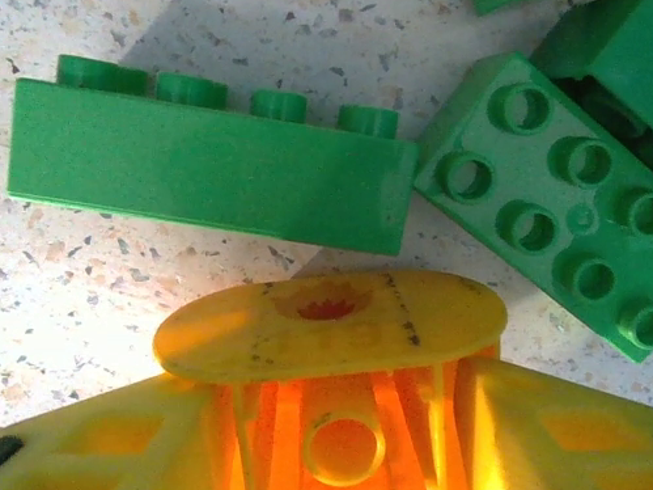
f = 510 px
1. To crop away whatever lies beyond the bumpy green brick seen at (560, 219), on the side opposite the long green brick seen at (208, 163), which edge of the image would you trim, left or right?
right
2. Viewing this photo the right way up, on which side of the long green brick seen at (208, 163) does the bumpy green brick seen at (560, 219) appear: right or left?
right
